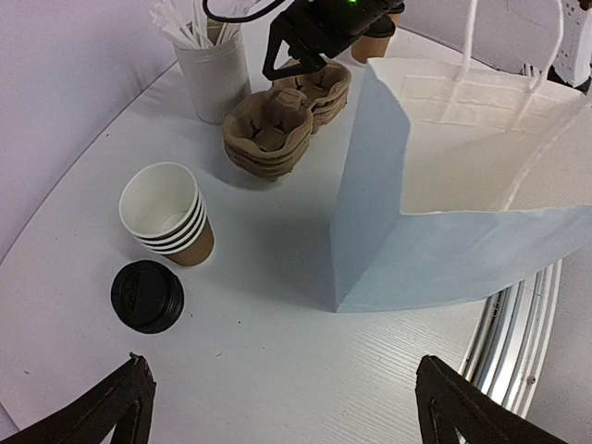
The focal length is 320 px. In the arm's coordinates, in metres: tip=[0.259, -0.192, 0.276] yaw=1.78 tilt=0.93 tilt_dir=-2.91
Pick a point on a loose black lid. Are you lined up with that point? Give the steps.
Loose black lid: pixel (146, 296)
Going straight down, the gripper lands at: (294, 373)
Offset right in the image ≈ -0.175 m
Offset up in the image ≈ 0.080 m
Image right, in the arm's axes = (cos(yaw), sin(yaw)) = (cos(1.78), sin(1.78)) = (-0.208, 0.978)
Image up, in the arm's axes = (-sin(yaw), cos(yaw)) = (-0.978, -0.208)
Move = offset right · image right + offset up · image up = -0.175 · (-0.208, 0.978) + 0.080 · (-0.978, -0.208) = (-0.042, -0.188) m
Goal = tip + move = (0.259, -0.192) + (-0.042, -0.188) = (0.217, -0.380) m
Length of the move = √((-0.042)² + (-0.188)²) = 0.193 m
Lined up (within 0.02 m)? 0.193 ≥ 0.02, so no
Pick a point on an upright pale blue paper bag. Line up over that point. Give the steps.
Upright pale blue paper bag: pixel (444, 222)
Going straight down, the gripper lands at: (294, 373)
Offset right in the image ≈ 0.076 m
Offset up in the image ≈ 0.066 m
Image right, in the arm's axes = (cos(yaw), sin(yaw)) = (cos(1.78), sin(1.78)) = (-0.208, 0.978)
Image up, in the arm's axes = (-sin(yaw), cos(yaw)) = (-0.978, -0.208)
Move = offset right · image right + offset up · image up = 0.076 · (-0.208, 0.978) + 0.066 · (-0.978, -0.208) = (-0.080, 0.061) m
Goal = tip + move = (0.259, -0.192) + (-0.080, 0.061) = (0.179, -0.131) m
Length of the move = √((-0.080)² + 0.061²) = 0.101 m
Lined up before moving (within 0.02 m)? 0.101 ≥ 0.02, so no
